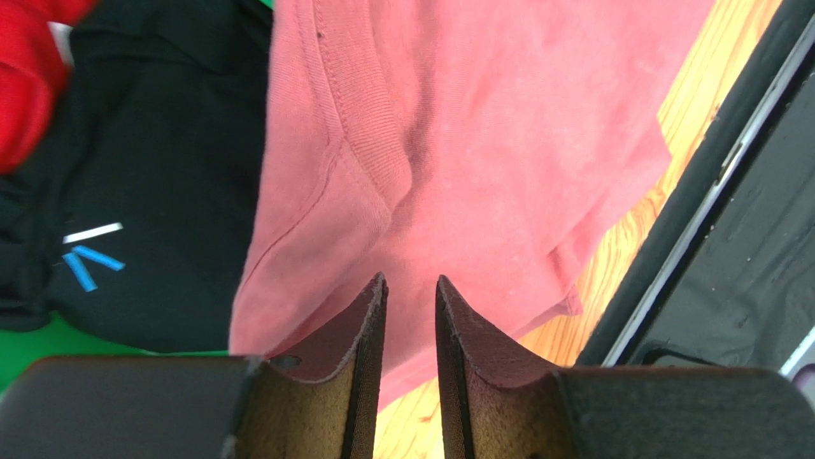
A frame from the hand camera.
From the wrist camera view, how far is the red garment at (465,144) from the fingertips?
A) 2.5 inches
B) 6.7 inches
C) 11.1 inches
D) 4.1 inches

A)

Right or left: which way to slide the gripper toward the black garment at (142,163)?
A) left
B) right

A)

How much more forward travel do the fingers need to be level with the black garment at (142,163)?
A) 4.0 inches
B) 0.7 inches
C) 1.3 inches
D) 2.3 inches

D)

